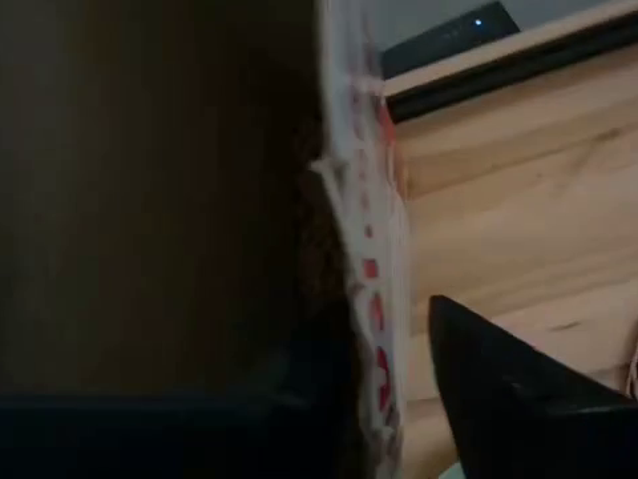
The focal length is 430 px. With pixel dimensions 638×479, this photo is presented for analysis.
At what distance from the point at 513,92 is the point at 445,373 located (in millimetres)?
322

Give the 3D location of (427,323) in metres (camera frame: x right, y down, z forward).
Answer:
(0.088, 0.068, 0.341)

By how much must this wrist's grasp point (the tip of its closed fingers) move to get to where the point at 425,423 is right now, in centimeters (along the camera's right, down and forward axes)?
(6.6, 12.7, 22.7)

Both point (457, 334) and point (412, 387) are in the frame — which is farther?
point (412, 387)

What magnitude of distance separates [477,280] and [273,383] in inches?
11.94

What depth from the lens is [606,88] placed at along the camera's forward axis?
32.3 cm

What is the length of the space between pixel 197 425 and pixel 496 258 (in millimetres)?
334

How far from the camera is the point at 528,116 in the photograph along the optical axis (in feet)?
1.103

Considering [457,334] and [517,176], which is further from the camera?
[517,176]

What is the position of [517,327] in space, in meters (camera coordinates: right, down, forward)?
(0.156, 0.070, 0.324)

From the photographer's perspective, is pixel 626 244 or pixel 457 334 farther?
pixel 626 244

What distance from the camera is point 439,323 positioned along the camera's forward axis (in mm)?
92

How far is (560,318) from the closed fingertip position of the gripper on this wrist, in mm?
271

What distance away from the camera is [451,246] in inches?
13.47

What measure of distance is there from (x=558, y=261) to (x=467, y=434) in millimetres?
292

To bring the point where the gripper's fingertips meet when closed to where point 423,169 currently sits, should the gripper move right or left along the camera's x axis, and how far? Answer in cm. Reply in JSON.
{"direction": "right", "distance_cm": 6.8}

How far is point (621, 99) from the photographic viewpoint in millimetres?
319

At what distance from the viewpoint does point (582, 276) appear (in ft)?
1.035

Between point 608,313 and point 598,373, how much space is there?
0.046 m

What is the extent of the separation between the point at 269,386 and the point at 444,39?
36.6 centimetres

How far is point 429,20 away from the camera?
0.360 m

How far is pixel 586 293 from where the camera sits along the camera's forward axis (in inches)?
12.35

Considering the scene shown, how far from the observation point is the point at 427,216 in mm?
349

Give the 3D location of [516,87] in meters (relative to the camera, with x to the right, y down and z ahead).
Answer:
(0.162, -0.125, 0.340)

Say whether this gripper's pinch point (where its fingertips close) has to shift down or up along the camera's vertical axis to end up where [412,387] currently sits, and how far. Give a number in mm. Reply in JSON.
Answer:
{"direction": "down", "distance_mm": 99}
